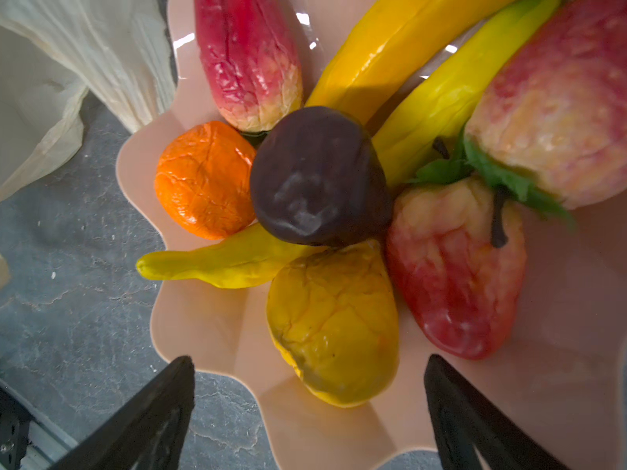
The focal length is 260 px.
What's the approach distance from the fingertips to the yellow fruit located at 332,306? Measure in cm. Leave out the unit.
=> 1.6
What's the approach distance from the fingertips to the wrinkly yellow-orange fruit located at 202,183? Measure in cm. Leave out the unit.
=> 6.6
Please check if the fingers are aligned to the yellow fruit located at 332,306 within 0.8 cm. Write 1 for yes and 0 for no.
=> 0
